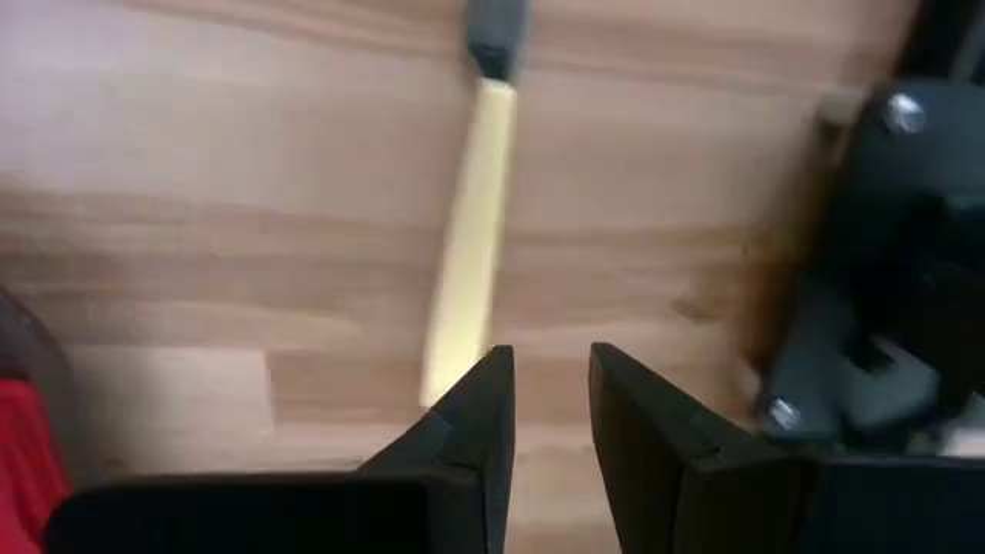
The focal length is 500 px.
Input: Please find the distance between the knife @ <456, 339> and the gripper's fingertips. (Unit: cm) Tell me briefly.
Output: Distance from the claw tips to the knife @ <456, 339> is estimated at 7.0cm.
